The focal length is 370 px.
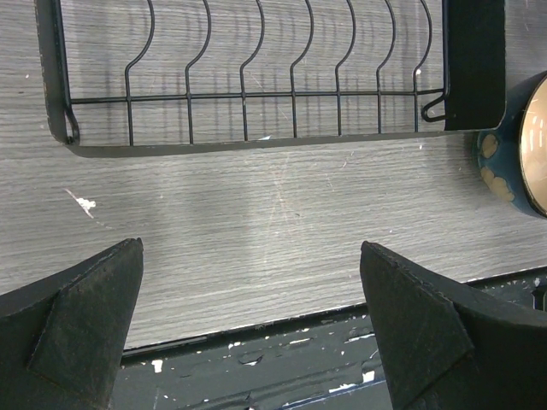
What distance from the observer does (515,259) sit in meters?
0.378

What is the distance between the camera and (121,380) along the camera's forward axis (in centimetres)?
24.0

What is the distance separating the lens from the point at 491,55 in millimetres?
267

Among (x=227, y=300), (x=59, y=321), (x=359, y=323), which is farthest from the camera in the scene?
(x=359, y=323)

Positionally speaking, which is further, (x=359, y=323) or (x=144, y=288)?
(x=359, y=323)

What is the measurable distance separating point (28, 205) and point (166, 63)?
12.4 cm

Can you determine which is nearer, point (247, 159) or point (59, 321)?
point (59, 321)

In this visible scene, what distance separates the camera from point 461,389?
7.9 centimetres

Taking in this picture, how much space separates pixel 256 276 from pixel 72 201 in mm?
136

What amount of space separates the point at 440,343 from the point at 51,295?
0.093 meters

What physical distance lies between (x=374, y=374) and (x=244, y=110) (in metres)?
0.245

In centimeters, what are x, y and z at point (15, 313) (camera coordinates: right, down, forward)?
(-5.3, 2.2, 7.2)

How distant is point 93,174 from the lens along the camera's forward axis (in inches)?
9.00

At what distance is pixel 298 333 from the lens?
289mm

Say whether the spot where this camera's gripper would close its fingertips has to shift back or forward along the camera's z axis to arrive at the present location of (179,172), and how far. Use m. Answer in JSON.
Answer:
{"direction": "forward", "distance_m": 0.100}

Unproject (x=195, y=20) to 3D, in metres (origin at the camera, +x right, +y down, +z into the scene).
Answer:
(-0.053, -0.125, 0.247)

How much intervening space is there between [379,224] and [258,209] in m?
0.109

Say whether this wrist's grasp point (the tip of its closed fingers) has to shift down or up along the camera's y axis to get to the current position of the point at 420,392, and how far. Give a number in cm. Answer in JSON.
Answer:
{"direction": "down", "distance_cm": 3.1}

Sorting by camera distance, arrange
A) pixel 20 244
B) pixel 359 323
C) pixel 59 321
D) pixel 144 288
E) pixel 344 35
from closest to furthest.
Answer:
pixel 59 321
pixel 20 244
pixel 144 288
pixel 344 35
pixel 359 323

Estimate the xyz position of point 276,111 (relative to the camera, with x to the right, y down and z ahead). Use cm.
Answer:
(0.2, -6.9, 27.3)

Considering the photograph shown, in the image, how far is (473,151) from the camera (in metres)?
0.348

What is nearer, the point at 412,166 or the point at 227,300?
the point at 227,300

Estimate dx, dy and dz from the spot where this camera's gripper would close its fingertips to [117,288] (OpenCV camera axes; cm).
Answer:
(-4.3, 0.9, -2.9)

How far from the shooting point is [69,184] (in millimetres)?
224

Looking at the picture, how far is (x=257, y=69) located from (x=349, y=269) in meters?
0.171

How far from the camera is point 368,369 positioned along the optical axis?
316 millimetres

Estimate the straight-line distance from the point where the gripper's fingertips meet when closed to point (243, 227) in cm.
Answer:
12.0
